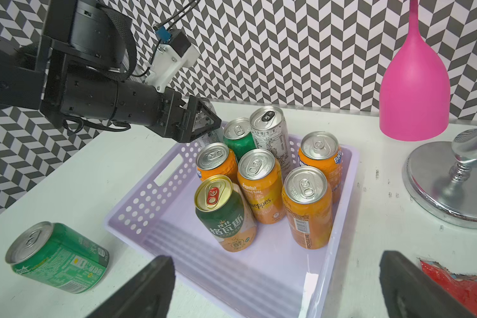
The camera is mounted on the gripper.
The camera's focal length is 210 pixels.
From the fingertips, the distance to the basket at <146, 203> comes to 37.9cm.
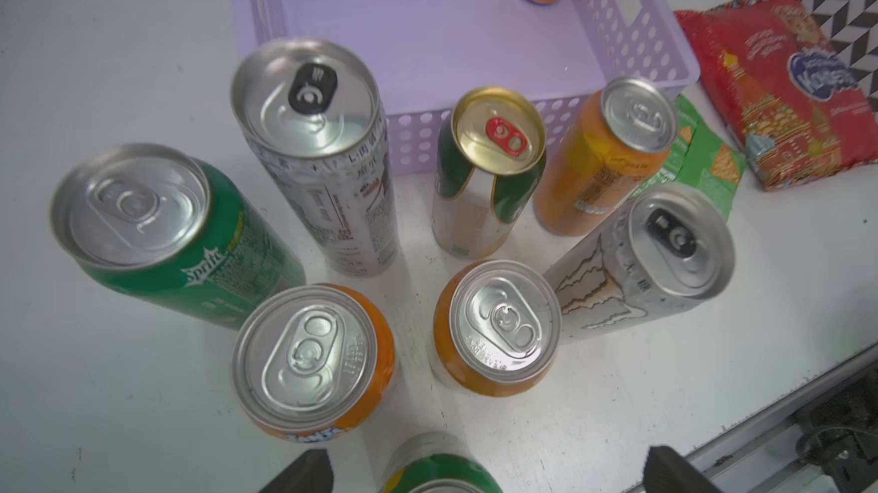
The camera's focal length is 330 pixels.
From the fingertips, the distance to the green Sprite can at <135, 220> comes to 15.6cm.
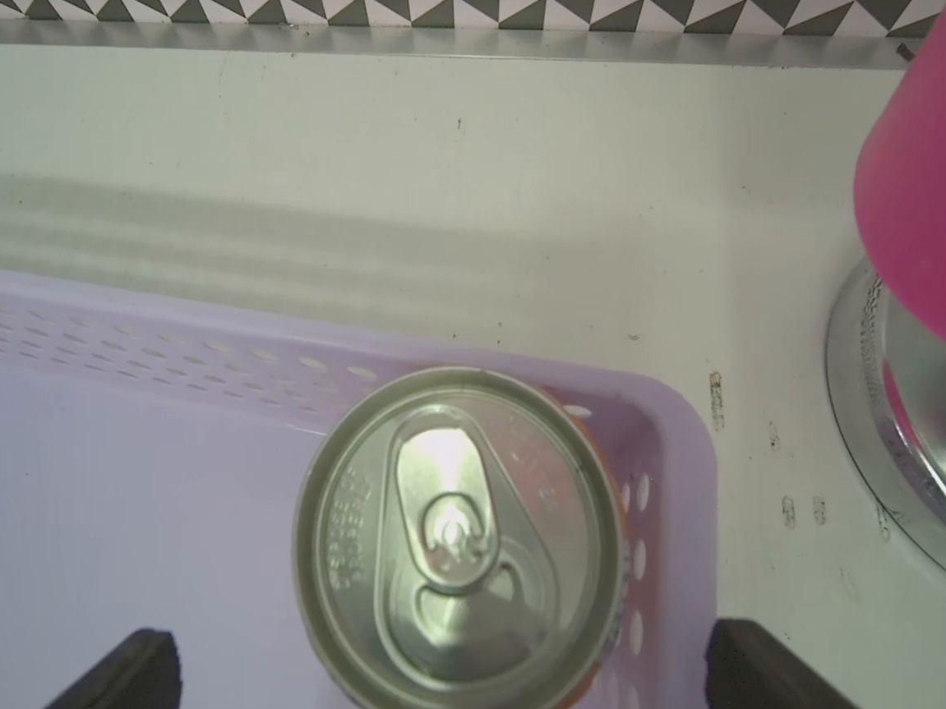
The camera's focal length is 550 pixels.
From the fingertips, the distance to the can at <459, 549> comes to 1.7cm.
